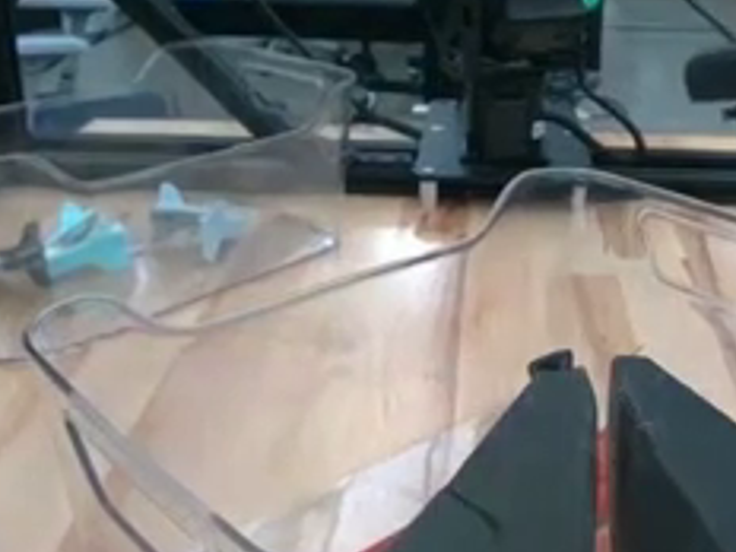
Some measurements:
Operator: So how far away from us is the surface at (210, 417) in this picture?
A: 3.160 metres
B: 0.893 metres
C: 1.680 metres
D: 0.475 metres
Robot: D
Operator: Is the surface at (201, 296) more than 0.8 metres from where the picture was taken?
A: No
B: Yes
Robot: A
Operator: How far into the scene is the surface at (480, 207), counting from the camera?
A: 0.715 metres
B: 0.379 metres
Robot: A
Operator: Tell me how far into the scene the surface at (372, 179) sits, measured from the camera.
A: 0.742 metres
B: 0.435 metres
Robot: A
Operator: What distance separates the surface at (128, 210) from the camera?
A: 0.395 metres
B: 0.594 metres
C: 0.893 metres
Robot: B
